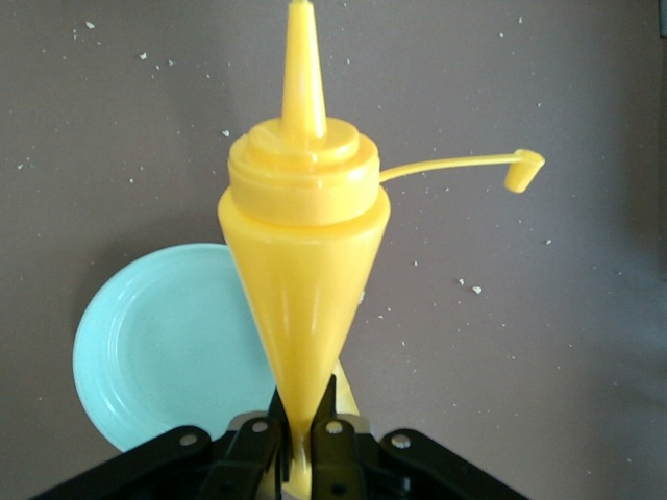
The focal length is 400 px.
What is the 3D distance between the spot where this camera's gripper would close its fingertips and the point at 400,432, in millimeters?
60

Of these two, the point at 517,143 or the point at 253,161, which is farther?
the point at 517,143

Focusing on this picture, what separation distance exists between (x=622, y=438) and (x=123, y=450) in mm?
484

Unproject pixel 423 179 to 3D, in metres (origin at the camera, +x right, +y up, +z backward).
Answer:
(0.073, 0.060, -0.335)

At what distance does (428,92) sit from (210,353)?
0.912ft

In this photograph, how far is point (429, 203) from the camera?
34.0cm

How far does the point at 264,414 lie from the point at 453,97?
29.0cm

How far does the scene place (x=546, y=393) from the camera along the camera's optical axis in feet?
1.298

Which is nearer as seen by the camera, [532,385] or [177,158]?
[177,158]

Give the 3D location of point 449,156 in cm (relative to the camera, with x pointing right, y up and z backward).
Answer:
(9.4, 7.9, -33.4)

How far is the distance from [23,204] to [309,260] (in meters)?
0.307

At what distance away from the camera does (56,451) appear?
340 millimetres

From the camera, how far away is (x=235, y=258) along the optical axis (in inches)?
3.84

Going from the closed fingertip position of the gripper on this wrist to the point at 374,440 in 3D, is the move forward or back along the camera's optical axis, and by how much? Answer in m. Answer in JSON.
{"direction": "back", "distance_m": 0.047}

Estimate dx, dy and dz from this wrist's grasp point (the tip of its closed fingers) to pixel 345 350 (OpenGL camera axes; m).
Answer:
(0.019, -0.028, -0.193)

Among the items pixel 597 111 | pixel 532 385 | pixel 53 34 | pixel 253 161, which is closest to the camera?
pixel 253 161

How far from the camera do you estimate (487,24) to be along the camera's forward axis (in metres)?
0.317

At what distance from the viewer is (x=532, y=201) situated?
35.2cm

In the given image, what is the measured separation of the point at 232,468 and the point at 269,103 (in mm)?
271

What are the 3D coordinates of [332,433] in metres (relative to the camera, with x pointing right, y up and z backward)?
(-0.001, -0.052, -0.114)

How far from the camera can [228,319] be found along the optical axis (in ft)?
1.080

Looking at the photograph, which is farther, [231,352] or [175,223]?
[231,352]

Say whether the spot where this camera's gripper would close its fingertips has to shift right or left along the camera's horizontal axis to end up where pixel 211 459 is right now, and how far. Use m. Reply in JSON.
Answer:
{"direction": "left", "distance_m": 0.023}

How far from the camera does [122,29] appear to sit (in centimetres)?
28.4

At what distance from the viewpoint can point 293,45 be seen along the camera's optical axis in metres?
0.268

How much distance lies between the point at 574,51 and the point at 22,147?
0.437 meters

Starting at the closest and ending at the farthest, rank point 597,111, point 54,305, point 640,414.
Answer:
point 54,305 < point 597,111 < point 640,414
